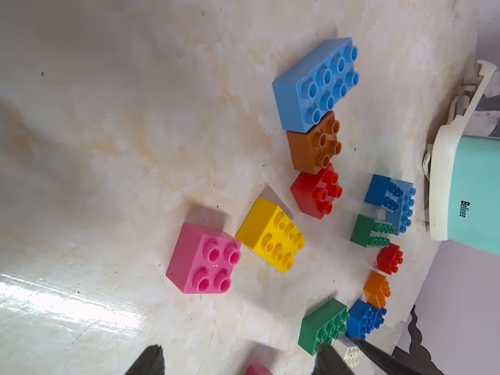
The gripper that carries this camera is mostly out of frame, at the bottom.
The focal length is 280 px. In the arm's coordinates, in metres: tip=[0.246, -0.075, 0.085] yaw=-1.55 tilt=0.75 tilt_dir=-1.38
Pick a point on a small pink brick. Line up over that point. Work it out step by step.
Small pink brick: at (206, 255)
Going straight down, the gripper lands at: (143, 272)
Error right in the image ≈ 0.024 m
Error up in the image ≈ 0.008 m
Image right, in the arm's axes = (cos(yaw), sin(yaw)) = (cos(-1.55), sin(-1.55)) = (0.021, -1.000)
Image up, in the arm's axes = (-sin(yaw), cos(yaw)) = (1.000, 0.021)
Move = error right · image right + error up · image up = 0.024 · (0.021, -1.000) + 0.008 · (1.000, 0.021) = (0.009, -0.024) m
New position = tip + move = (0.246, -0.075) + (0.009, -0.024) = (0.255, -0.099) m
Distance to move = √(0.009² + (-0.024)²) = 0.026 m
Lined up to begin with (within 0.02 m)? 0.026 ≥ 0.02, so no
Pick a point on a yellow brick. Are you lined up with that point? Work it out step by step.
Yellow brick: at (267, 233)
Going straight down, the gripper lands at: (143, 272)
Error right in the image ≈ 0.075 m
Error up in the image ≈ 0.002 m
Image right, in the arm's axes = (cos(yaw), sin(yaw)) = (cos(-1.55), sin(-1.55)) = (0.021, -1.000)
Image up, in the arm's axes = (-sin(yaw), cos(yaw)) = (1.000, 0.021)
Move = error right · image right + error up · image up = 0.075 · (0.021, -1.000) + 0.002 · (1.000, 0.021) = (0.004, -0.075) m
New position = tip + move = (0.246, -0.075) + (0.004, -0.075) = (0.250, -0.150) m
Distance to move = √(0.004² + (-0.075)²) = 0.075 m
Lined up (within 0.02 m)? 0.075 ≥ 0.02, so no
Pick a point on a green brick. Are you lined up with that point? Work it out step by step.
Green brick: at (325, 323)
Going straight down, the gripper lands at: (143, 272)
Error right in the image ≈ 0.175 m
Error up in the image ≈ -0.129 m
Image right, in the arm's axes = (cos(yaw), sin(yaw)) = (cos(-1.55), sin(-1.55)) = (0.021, -1.000)
Image up, in the arm's axes = (-sin(yaw), cos(yaw)) = (1.000, 0.021)
Move = error right · image right + error up · image up = 0.175 · (0.021, -1.000) + (-0.129) · (1.000, 0.021) = (-0.125, -0.178) m
New position = tip + move = (0.246, -0.075) + (-0.125, -0.178) = (0.121, -0.253) m
Distance to move = √((-0.125)² + (-0.178)²) = 0.218 m
Lined up (within 0.02 m)? 0.218 ≥ 0.02, so no
